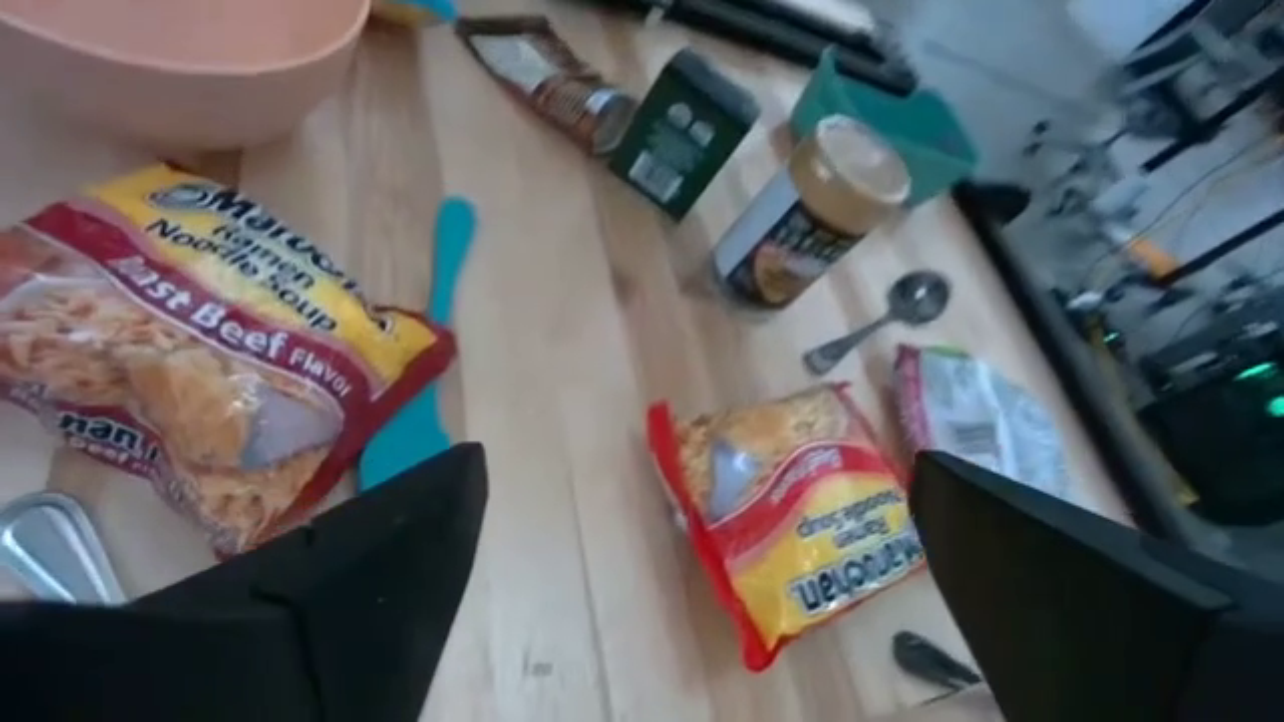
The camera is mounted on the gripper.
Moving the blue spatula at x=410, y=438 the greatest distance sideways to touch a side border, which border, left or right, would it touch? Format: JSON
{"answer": "right"}
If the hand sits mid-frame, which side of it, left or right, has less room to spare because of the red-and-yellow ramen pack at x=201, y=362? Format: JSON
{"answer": "left"}
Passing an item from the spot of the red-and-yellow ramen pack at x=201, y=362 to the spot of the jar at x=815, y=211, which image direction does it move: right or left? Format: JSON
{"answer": "right"}
